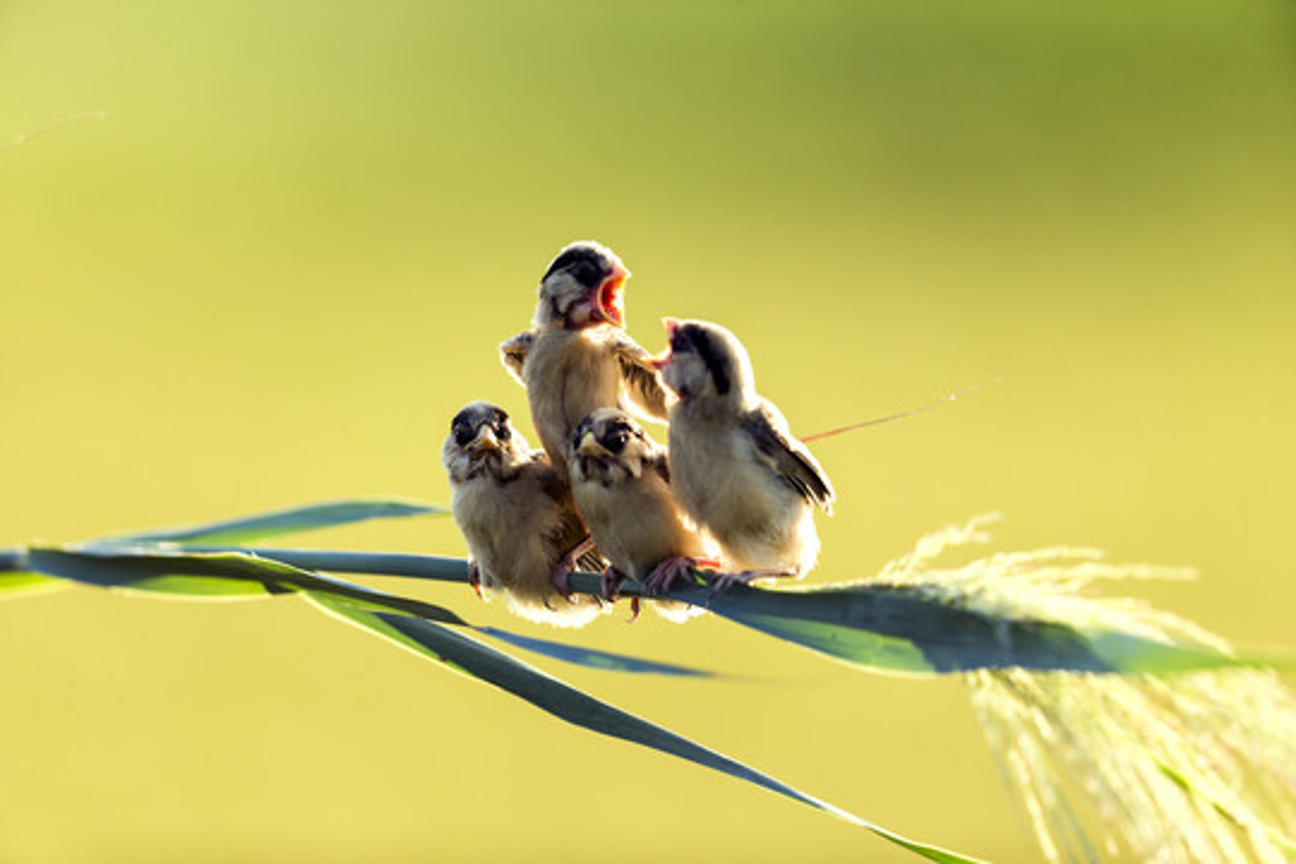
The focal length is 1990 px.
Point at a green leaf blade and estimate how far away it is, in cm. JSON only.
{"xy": [286, 522], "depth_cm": 65.1}
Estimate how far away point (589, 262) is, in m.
0.588
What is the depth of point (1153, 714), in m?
0.428
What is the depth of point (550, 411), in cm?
59.8
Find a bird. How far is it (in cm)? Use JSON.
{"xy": [738, 457], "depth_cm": 57.3}
